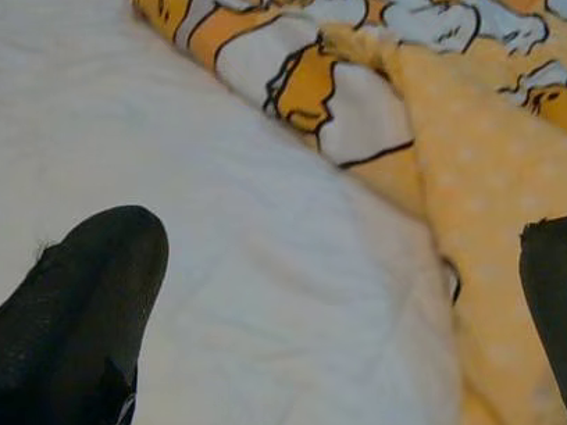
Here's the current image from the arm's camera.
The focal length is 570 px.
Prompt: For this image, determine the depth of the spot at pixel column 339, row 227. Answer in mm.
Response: 390

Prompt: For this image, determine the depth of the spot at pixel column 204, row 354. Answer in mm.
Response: 320

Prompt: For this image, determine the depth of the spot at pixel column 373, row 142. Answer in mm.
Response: 431

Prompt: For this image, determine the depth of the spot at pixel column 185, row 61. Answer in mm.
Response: 606

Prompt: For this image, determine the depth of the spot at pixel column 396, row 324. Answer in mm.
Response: 323

